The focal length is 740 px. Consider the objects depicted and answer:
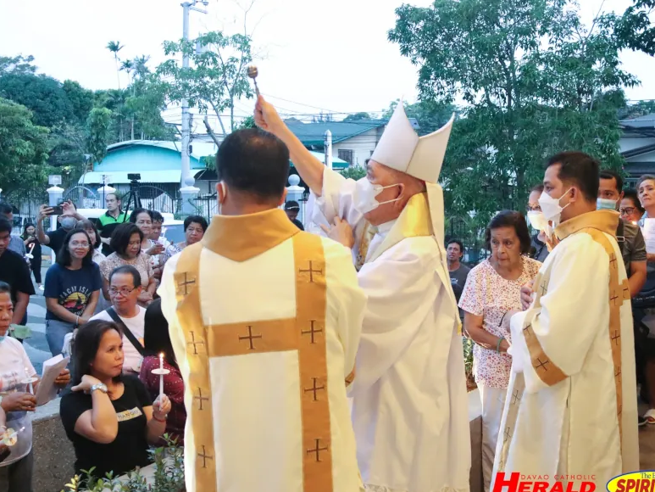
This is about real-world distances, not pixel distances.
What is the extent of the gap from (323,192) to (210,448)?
1473 millimetres

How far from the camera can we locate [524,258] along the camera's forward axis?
13.7 feet

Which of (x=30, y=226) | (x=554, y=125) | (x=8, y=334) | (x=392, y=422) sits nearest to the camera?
(x=392, y=422)

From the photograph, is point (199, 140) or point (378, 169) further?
point (199, 140)

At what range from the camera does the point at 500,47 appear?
35.6 feet

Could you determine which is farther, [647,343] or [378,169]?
[647,343]

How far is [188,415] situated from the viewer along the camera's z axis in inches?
94.0

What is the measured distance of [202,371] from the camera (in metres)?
2.30

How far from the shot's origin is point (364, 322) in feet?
9.41

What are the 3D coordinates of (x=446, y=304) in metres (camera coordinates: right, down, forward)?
(0.50, 0.25, 3.08)

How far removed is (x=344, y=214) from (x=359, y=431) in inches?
38.9

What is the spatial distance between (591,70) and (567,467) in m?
8.40

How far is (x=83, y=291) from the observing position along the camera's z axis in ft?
18.7

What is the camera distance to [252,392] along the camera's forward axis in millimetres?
2268

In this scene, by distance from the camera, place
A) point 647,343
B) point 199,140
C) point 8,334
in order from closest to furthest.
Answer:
1. point 8,334
2. point 647,343
3. point 199,140

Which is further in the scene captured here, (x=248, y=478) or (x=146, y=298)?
(x=146, y=298)

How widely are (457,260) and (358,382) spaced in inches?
180

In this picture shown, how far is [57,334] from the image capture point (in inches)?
218

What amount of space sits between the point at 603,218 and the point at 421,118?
8.02m

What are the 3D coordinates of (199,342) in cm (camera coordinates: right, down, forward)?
(-40, 30, 229)

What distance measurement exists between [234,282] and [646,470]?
3.54 m

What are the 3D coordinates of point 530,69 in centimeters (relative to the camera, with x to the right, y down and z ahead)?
(290, -253, 1053)

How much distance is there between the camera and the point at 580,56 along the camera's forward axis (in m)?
10.7
